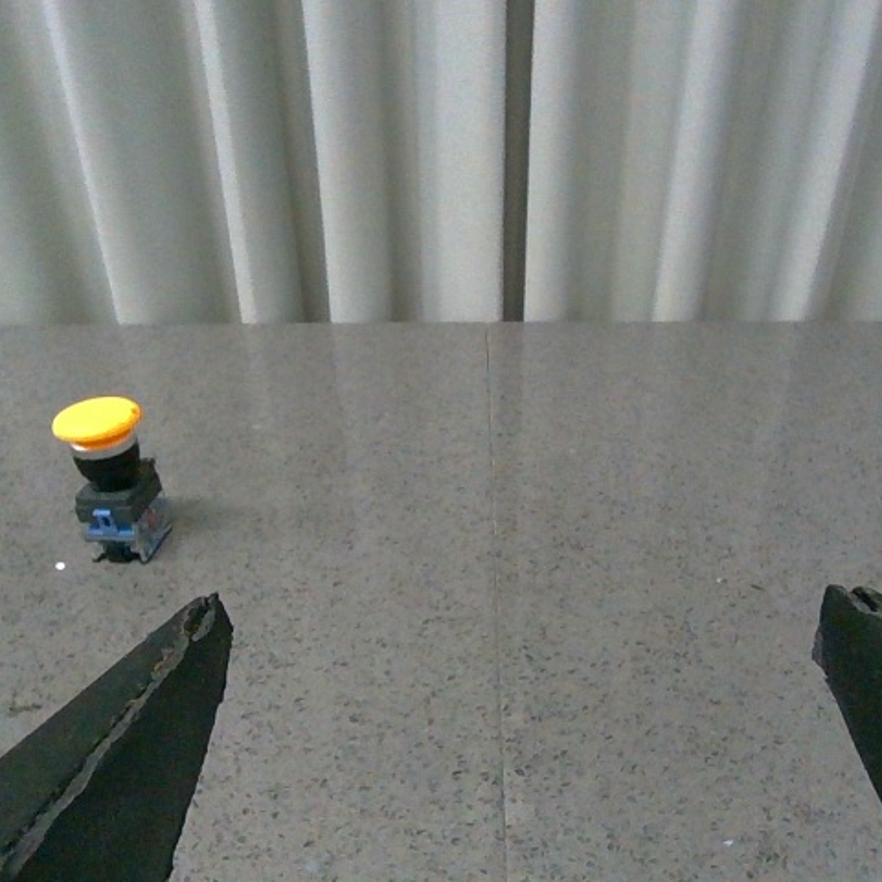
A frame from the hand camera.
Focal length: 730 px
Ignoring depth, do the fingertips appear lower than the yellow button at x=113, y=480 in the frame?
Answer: Yes.
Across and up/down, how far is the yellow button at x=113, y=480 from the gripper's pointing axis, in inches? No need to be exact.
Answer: 6 inches to the left, 4 inches down.
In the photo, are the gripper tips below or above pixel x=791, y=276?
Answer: Below.
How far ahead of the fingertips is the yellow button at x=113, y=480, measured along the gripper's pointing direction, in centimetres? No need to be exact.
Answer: 21 centimetres.
